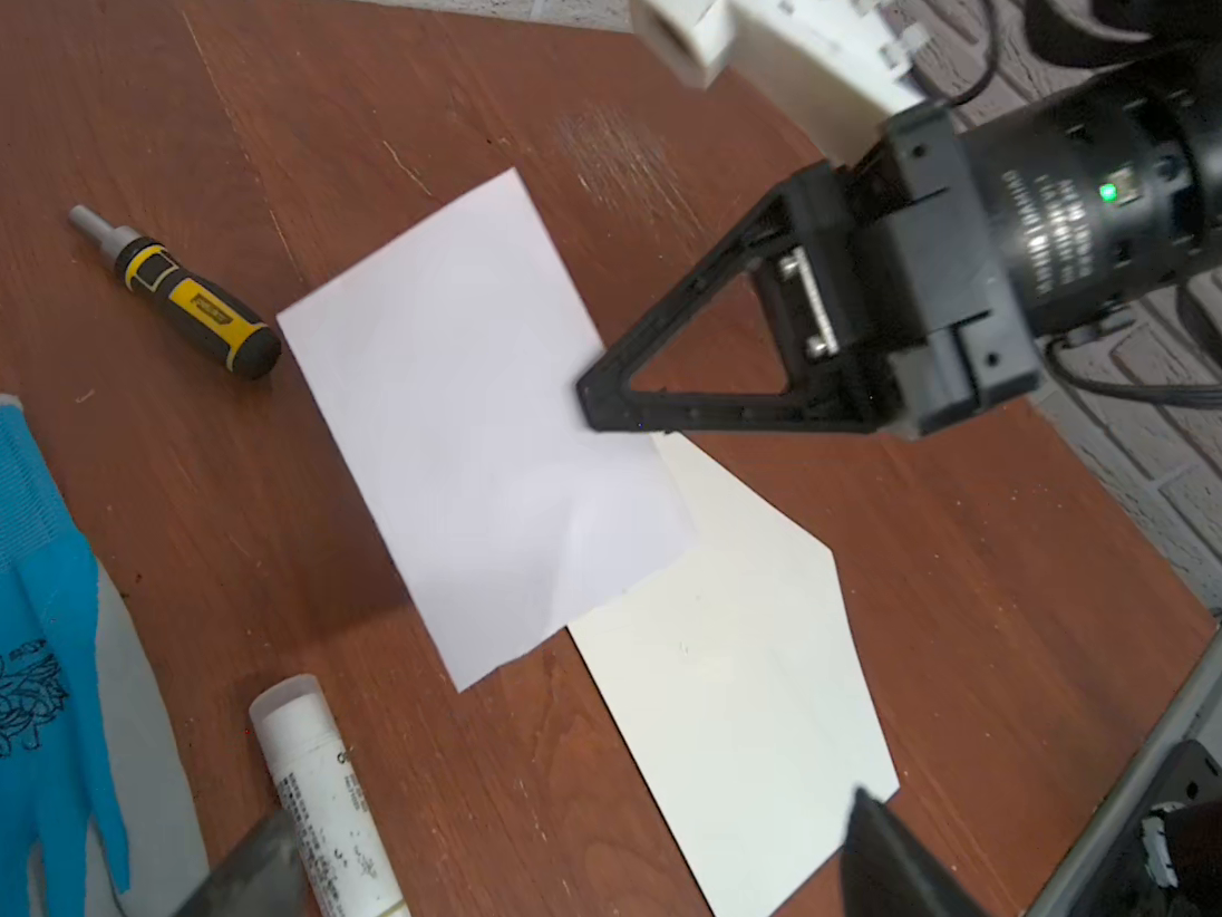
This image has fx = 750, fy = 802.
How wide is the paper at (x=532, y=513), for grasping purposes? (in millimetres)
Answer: 73 millimetres
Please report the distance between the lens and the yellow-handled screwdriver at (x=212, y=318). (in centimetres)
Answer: 34.7 centimetres
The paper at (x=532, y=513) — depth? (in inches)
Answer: 9.0 inches
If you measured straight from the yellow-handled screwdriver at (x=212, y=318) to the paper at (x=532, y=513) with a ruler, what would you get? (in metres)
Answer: 0.206 metres
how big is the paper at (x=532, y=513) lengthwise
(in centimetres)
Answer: 12.2 centimetres
